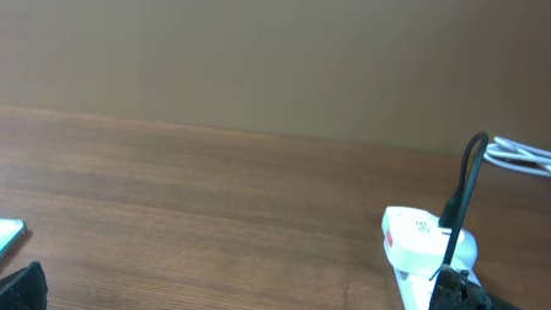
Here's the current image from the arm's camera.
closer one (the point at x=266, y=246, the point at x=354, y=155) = The point at x=266, y=246
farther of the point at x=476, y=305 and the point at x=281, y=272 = The point at x=281, y=272
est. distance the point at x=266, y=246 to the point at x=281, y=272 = 1.4 in
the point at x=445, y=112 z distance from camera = 24.4 in
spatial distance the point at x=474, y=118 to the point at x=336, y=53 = 9.1 in
